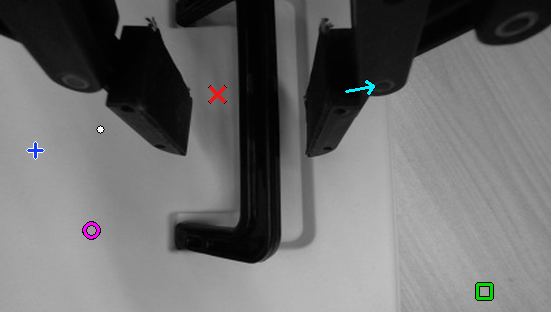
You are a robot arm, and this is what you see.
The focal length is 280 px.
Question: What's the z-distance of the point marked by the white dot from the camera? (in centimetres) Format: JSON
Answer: {"answer_cm": 10.6}

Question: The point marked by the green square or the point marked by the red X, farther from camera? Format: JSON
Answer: {"answer": "point marked by the green square"}

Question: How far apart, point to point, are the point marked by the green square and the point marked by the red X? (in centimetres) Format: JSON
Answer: {"answer_cm": 15.4}

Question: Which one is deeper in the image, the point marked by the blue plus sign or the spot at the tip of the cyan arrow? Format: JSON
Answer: {"answer": "point marked by the blue plus sign"}

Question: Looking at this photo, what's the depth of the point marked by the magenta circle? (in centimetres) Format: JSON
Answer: {"answer_cm": 11.8}

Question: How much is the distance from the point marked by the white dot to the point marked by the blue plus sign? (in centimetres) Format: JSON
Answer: {"answer_cm": 3.4}

